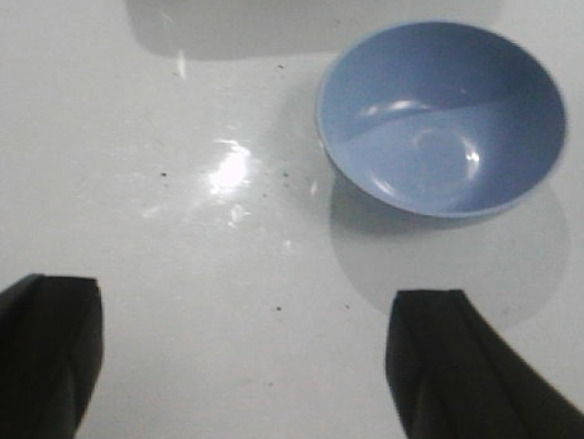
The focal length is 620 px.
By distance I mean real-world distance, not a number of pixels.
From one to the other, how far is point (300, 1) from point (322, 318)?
0.799 ft

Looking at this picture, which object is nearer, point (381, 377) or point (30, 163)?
point (381, 377)

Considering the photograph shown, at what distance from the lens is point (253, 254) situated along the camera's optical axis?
14.36 inches

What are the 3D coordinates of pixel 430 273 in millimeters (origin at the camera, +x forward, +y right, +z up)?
(359, 78, -30)

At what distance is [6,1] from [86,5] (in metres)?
0.064

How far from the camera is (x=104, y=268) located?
36.2cm

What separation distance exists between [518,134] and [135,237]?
234mm

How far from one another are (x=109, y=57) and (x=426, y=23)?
0.222 m

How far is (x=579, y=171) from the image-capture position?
1.273 ft

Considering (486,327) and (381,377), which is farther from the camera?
(381,377)

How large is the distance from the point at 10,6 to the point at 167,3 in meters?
0.123

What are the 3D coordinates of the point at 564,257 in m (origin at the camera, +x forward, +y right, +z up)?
(0.362, 0.152, -0.021)

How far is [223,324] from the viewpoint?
1.137ft

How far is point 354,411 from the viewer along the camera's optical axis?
0.326 meters

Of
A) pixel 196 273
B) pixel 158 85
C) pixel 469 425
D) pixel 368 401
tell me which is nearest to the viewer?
pixel 469 425

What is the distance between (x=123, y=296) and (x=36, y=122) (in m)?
0.147

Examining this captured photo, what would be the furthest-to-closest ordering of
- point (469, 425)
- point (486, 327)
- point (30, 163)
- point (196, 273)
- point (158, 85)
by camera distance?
point (158, 85) > point (30, 163) > point (196, 273) > point (486, 327) > point (469, 425)

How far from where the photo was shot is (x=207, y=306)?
0.351m

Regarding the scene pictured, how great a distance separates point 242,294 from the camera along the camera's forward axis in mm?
354

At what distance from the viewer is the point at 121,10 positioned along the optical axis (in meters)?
0.457

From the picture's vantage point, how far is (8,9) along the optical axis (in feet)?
1.512

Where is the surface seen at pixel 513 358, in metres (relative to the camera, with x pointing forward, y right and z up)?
(0.093, 0.032, -0.020)

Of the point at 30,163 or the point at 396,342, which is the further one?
the point at 30,163
